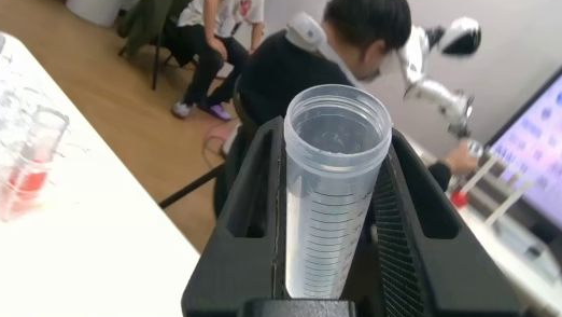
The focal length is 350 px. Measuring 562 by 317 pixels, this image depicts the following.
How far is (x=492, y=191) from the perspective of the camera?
1578 millimetres

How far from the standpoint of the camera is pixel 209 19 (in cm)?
213.1

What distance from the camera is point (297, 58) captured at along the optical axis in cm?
82.8

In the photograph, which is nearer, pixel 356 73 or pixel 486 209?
pixel 356 73

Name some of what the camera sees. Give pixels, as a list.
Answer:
- tube (329, 198)

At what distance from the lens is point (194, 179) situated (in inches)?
75.03

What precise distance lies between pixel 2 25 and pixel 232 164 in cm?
187.4

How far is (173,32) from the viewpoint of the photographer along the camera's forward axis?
8.385 feet

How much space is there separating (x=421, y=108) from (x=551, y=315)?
1905 mm

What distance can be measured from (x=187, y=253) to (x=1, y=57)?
0.46 m

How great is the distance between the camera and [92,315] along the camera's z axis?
1.148 feet

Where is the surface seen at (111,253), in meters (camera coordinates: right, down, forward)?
(-0.194, 0.109, 0.414)

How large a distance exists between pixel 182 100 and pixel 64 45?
795mm

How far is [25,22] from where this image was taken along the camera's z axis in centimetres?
223.9

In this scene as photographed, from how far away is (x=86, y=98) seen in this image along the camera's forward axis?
1940mm

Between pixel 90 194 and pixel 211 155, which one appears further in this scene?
pixel 211 155

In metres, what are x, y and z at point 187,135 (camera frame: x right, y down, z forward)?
(-0.583, -0.148, 2.243)

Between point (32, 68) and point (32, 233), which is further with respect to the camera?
point (32, 68)
